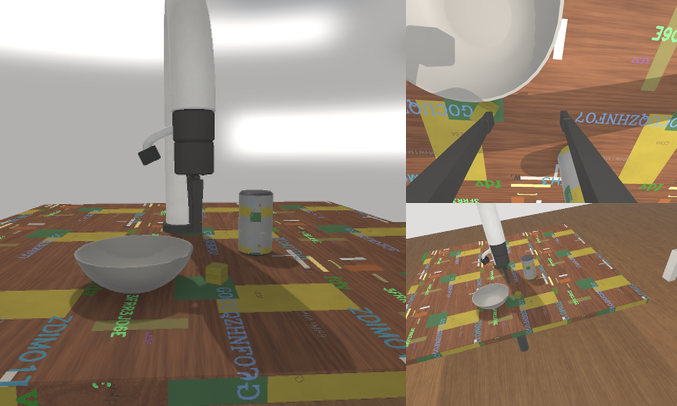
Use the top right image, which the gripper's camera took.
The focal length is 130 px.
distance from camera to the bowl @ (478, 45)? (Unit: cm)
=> 15.9
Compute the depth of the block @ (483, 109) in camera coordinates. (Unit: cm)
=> 17.1
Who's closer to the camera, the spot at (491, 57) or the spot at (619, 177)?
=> spot at (491, 57)
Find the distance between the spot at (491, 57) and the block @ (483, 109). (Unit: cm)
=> 6.8
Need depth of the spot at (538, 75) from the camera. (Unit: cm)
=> 18.0
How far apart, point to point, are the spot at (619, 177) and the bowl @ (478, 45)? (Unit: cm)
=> 36.1
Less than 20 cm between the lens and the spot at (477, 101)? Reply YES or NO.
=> YES
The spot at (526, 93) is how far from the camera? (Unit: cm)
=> 19.1
